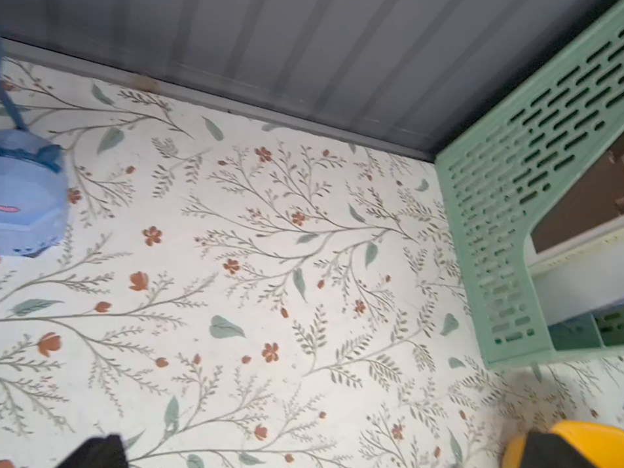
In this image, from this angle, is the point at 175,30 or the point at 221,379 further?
the point at 175,30

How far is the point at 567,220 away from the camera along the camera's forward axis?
414 millimetres

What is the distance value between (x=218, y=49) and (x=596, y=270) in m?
0.422

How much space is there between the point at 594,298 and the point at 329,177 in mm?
287

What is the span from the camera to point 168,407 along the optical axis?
0.343 meters

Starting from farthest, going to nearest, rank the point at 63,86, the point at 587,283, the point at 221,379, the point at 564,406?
the point at 564,406 > the point at 587,283 > the point at 63,86 > the point at 221,379

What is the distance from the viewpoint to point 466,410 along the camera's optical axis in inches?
18.15

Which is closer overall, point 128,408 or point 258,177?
point 128,408

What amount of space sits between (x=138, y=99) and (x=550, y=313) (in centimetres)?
47.0

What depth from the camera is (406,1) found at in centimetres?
39.3

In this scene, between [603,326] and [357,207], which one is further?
[603,326]

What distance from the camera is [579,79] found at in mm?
404

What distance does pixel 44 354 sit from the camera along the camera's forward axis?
12.59 inches

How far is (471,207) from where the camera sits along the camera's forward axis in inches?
20.48

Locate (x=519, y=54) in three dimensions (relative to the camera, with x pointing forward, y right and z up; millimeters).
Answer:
(456, 221, 180)

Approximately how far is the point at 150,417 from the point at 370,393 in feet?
0.640

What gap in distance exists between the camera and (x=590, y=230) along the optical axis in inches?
15.57

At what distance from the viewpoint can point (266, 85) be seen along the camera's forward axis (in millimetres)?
484

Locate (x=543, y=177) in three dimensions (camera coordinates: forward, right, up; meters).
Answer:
(0.439, 0.233, 0.055)

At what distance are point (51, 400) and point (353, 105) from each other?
0.399 m

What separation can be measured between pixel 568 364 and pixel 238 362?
42.0 cm

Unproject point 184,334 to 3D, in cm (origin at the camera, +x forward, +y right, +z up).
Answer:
(36.7, -10.3, -7.6)

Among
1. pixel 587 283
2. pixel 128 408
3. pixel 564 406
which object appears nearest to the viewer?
pixel 128 408
